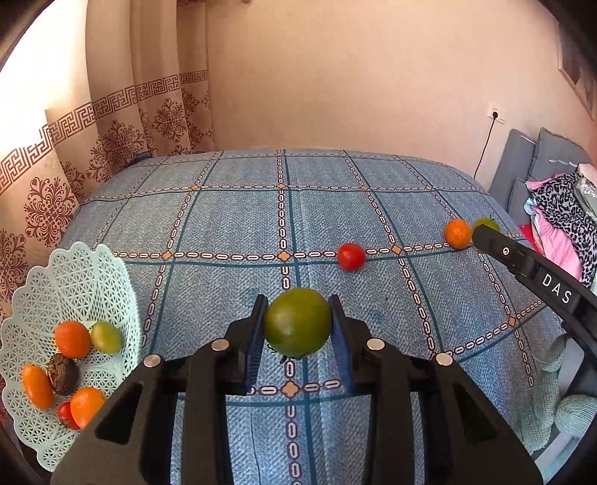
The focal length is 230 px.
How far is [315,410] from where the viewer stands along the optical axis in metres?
0.132

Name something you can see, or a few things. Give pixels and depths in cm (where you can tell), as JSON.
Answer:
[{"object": "green tomato", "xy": [297, 322], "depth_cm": 9.7}, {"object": "blue checked bedspread", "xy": [231, 224], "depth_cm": 25.7}, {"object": "mesh basket", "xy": [78, 276]}]

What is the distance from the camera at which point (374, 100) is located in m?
0.841

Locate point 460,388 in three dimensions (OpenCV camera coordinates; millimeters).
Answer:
(53, 46, 48)

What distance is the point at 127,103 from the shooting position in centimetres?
34.6

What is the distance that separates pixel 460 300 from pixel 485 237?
0.100 meters

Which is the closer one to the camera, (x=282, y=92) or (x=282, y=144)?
(x=282, y=92)

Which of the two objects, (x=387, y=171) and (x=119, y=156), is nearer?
(x=387, y=171)

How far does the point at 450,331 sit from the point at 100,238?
0.421m

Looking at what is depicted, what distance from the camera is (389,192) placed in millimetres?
327

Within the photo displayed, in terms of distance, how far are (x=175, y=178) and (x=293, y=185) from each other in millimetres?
196

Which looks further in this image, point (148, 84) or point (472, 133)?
point (472, 133)

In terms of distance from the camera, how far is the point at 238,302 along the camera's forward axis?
7.59 inches

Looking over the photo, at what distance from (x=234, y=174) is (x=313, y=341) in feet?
1.013

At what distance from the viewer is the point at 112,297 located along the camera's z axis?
6.14 inches

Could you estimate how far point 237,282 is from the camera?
20.6 cm

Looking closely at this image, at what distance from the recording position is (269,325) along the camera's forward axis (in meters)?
0.100

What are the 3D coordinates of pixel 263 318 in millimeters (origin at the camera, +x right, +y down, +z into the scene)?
(-15, 35, 104)
